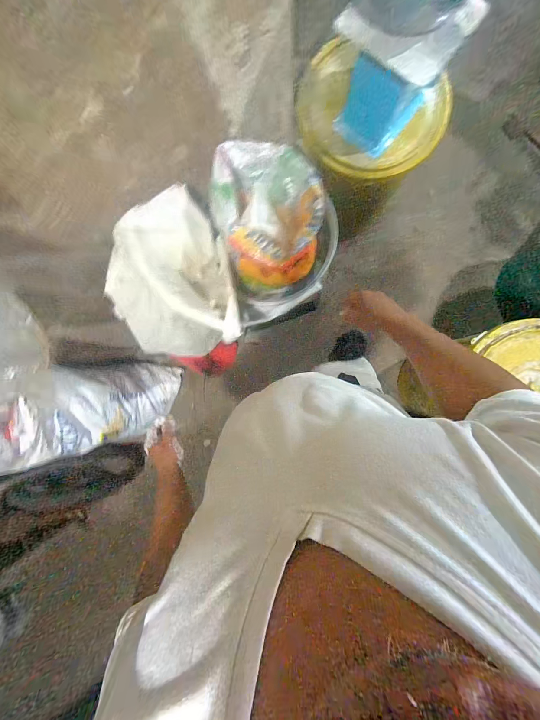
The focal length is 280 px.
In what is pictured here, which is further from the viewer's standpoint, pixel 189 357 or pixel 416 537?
pixel 189 357

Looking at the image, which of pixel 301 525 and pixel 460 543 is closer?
pixel 460 543

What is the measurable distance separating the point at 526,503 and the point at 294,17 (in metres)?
0.98

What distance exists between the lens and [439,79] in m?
0.79

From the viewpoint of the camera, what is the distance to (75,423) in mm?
895

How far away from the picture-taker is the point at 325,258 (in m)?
0.91

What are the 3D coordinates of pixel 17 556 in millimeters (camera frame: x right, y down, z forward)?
(-949, 742, 1066)

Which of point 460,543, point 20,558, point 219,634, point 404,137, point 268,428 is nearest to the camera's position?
point 460,543

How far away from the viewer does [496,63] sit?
1.48m

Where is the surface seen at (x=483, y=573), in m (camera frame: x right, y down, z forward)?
(0.102, 0.102, 0.135)

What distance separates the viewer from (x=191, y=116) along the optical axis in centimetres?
62.3

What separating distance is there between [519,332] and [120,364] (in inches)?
54.76

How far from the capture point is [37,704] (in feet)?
3.52

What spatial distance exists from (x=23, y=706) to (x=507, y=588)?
6.012ft

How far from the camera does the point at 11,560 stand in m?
1.05

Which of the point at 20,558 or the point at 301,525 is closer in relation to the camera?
the point at 301,525

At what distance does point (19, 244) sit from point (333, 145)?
93.2 centimetres

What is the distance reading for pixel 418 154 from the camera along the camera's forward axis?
88.8cm

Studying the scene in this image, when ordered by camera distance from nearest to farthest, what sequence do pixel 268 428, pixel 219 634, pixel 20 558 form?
1. pixel 219 634
2. pixel 268 428
3. pixel 20 558

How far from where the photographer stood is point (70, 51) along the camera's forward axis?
1.400 ft

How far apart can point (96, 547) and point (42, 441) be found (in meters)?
0.69

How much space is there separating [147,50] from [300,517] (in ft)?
2.44

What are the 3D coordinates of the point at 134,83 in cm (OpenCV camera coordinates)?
(-24.6, -50.1, 51.3)
